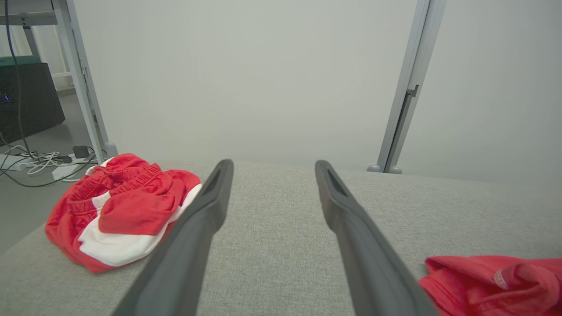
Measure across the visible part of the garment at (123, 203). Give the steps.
True size ≈ 14.4 cm
Edge pixels: (76, 262), (155, 164)
Size in the image = √((155 - 76)² + (262 - 164)²) = 126 px
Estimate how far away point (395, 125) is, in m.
0.66
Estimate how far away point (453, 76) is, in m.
0.58
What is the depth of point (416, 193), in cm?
35.5
